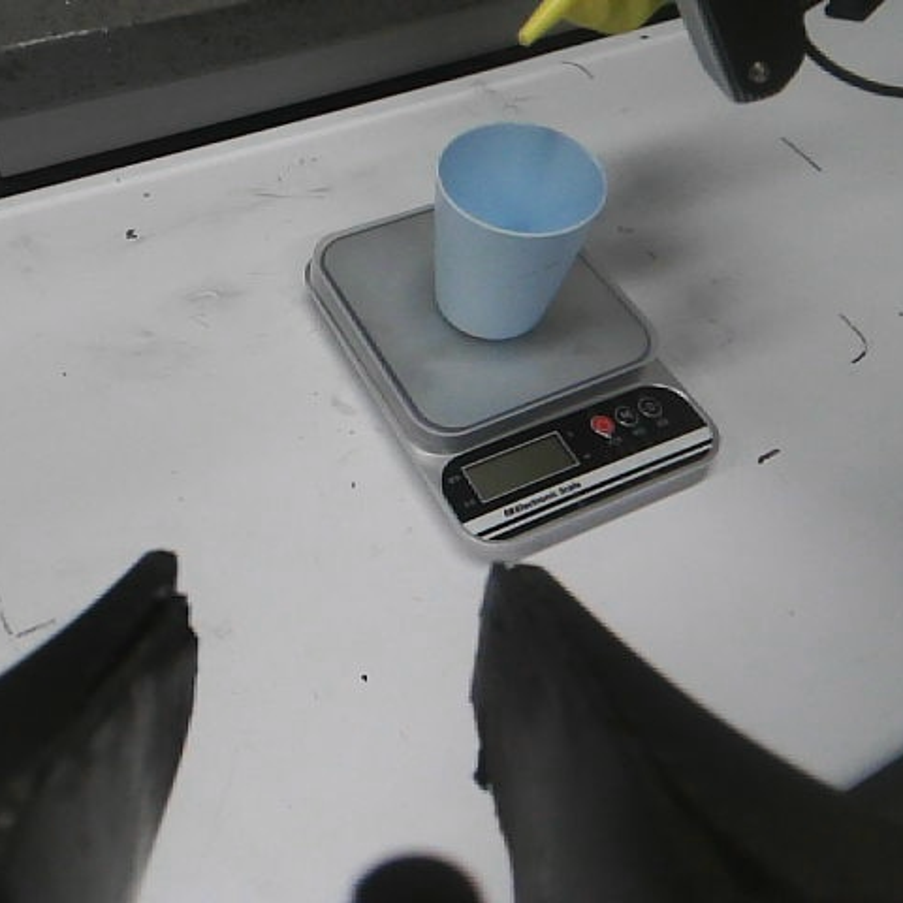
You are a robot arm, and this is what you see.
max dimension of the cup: 9.8 cm.
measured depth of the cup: 45.0 cm.
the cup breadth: 6.7 cm.
